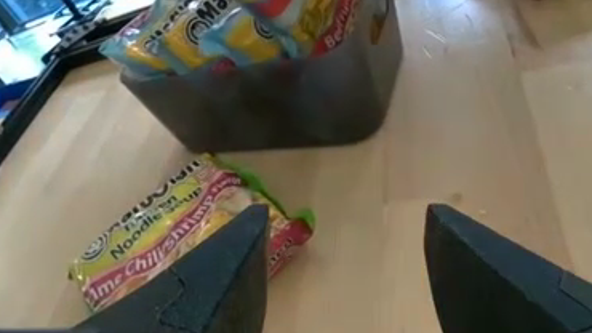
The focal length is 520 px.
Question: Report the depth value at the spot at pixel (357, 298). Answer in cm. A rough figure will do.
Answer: 29

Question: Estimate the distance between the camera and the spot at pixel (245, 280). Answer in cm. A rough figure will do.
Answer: 8

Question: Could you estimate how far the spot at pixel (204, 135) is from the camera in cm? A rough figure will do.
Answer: 42

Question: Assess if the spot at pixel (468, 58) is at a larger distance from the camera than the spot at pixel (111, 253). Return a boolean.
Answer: true

